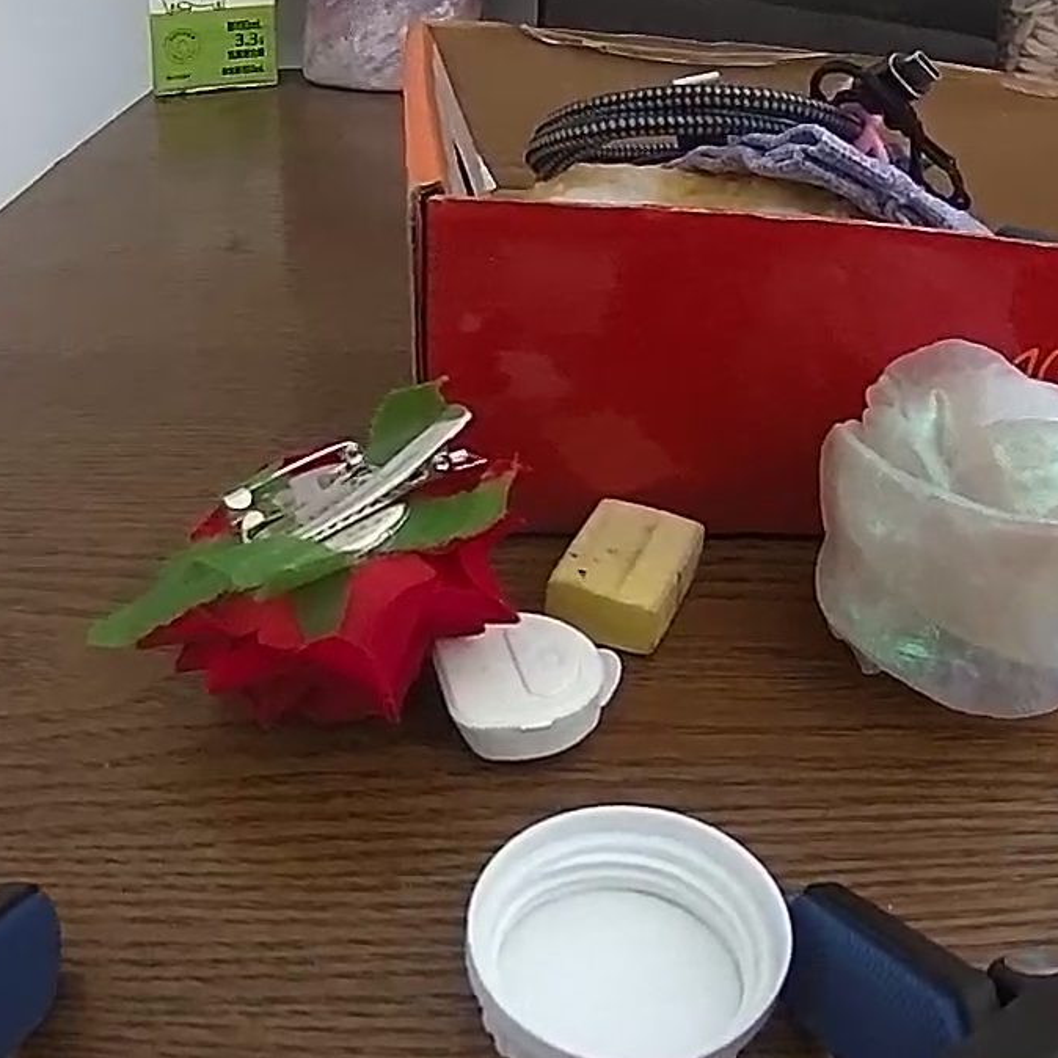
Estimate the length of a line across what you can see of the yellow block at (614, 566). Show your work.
Actual size ~ 2.3 cm
Endpoints: (572, 545), (680, 599)
Apparent size = sqrt((680 - 572)**2 + (599 - 545)**2) = 121 px
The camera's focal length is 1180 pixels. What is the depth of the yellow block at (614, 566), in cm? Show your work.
Depth = focal length * actual size / apparent size = 1180 * 2.3 / 121 = 22.4 cm
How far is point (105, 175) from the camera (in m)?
0.479
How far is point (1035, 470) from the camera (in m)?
0.164
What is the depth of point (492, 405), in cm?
21.8
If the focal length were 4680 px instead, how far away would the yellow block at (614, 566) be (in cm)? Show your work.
Depth = focal length * actual size / apparent size = 4680 * 2.3 / 121 = 89.0 cm
